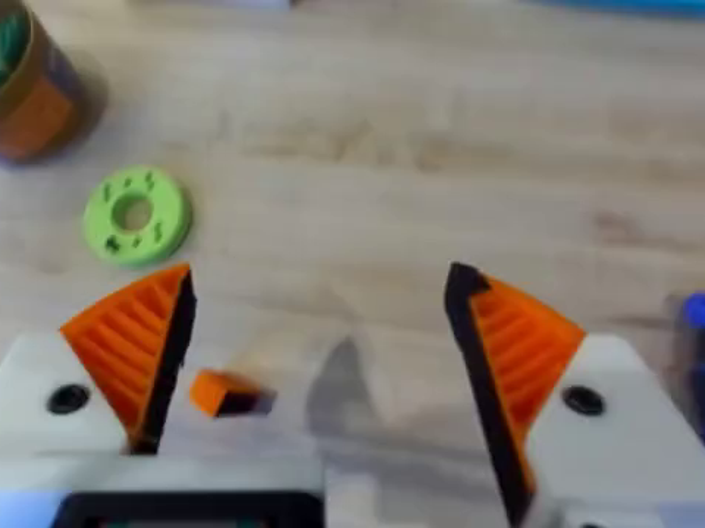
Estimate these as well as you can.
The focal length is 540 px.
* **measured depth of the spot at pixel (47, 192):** 47.3 cm
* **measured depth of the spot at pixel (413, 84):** 47.6 cm
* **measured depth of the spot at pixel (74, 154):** 48.2 cm
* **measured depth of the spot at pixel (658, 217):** 42.7 cm
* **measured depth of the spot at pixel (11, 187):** 47.8 cm
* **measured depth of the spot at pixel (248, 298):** 43.2 cm
